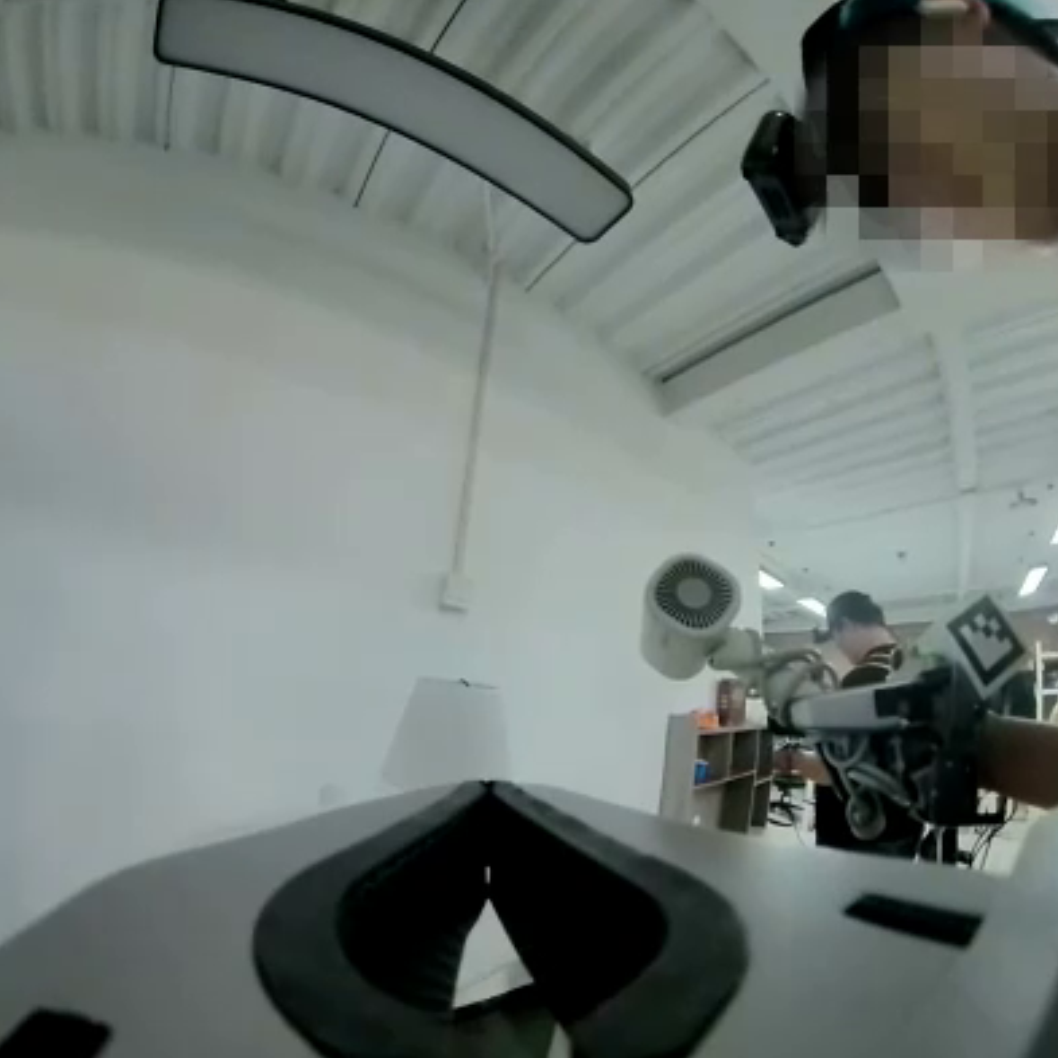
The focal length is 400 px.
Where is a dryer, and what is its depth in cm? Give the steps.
Pixel: (695, 615)
Opposite edges: (643, 595), (725, 636)
Span in the image = sqrt((725 - 643)^2 + (636 - 595)^2) = 92 px
Physical span: about 7.1 cm
Distance = focal length * physical span / span in the image = 400 * 7.1 / 92 = 30.9 cm
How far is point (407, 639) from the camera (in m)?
1.023
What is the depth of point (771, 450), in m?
2.272
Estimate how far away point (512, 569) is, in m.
1.223
